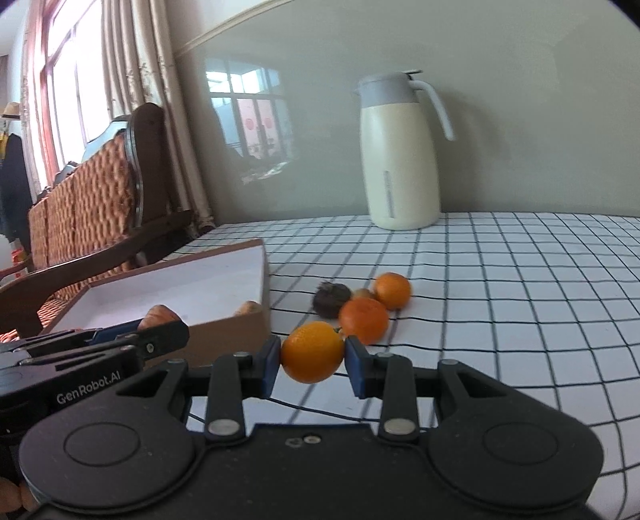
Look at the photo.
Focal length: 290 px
depth at the spot at pixel (155, 340): 0.146 meters
depth to the spot at pixel (435, 58): 0.437 meters
range the spot at pixel (501, 321) to the spot at pixel (212, 289): 0.365 meters
the spot at pixel (501, 321) depth: 0.234 meters
